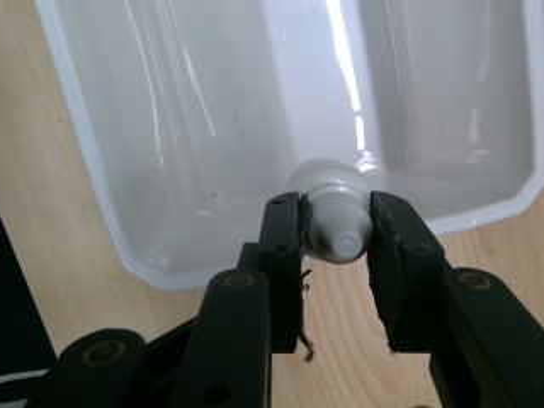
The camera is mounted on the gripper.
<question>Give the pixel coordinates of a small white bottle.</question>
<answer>(332, 199)</answer>
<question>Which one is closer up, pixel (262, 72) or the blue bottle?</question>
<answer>Blue bottle not found.</answer>
